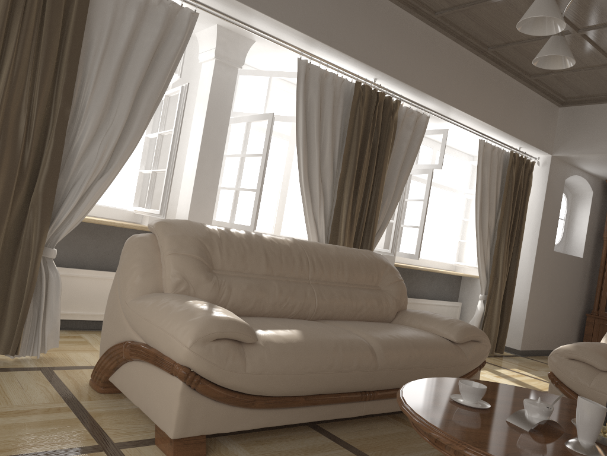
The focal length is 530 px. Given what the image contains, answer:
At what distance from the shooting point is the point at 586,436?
1659mm

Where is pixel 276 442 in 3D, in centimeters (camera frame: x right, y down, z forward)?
(-12, 95, 232)

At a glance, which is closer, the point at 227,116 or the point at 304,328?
the point at 304,328

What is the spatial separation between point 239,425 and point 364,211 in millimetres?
2489

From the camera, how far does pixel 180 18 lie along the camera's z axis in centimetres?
327

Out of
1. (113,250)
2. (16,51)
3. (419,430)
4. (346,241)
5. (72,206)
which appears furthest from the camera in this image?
(346,241)

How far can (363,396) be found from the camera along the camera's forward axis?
2.59 m

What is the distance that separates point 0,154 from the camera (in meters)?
2.64

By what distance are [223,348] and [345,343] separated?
2.32 feet

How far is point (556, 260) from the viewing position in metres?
6.28

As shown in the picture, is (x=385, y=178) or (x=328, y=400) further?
(x=385, y=178)

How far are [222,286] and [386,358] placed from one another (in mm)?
902

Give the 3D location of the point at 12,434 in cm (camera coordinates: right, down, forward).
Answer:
(-109, 78, 197)

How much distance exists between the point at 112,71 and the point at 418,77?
8.29 ft

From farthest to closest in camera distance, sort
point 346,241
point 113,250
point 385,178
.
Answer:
1. point 385,178
2. point 346,241
3. point 113,250

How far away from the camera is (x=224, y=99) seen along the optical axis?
3.90 meters

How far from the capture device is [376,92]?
4.23 m

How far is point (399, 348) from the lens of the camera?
274 cm

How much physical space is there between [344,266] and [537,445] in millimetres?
1776

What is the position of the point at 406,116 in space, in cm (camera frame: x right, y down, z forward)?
(92, -99, 467)

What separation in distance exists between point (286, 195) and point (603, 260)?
14.6ft

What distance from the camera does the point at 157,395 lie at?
6.91 feet

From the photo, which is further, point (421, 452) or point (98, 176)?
point (98, 176)
